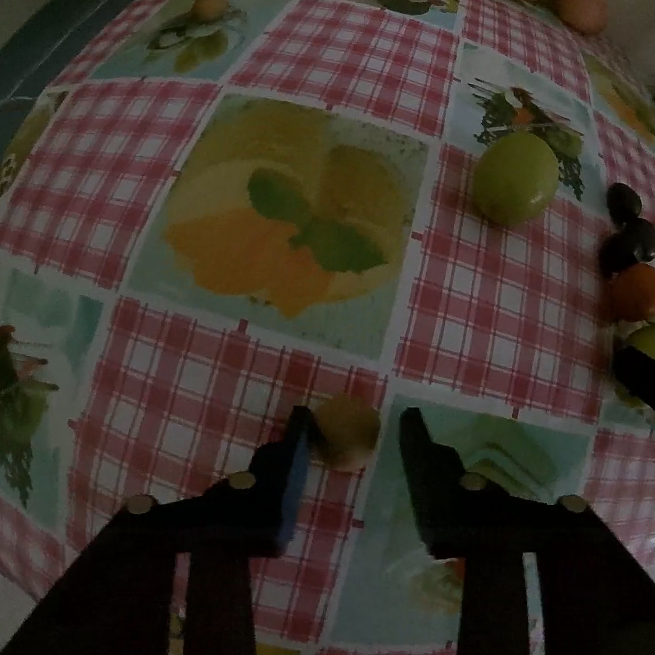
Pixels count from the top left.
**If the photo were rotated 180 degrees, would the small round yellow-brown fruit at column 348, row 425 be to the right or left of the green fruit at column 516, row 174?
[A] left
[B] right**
B

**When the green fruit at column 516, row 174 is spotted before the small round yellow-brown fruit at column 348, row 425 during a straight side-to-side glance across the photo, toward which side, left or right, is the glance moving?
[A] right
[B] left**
B

